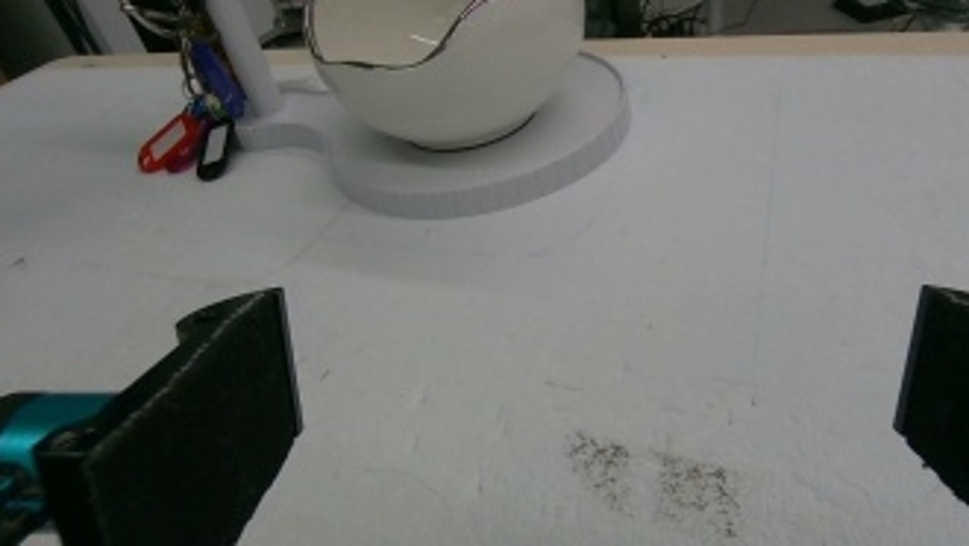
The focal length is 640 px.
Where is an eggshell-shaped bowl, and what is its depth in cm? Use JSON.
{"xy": [430, 80], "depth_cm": 26.7}
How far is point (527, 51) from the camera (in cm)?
27.6
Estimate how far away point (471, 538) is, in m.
0.179
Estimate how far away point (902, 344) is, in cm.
20.5
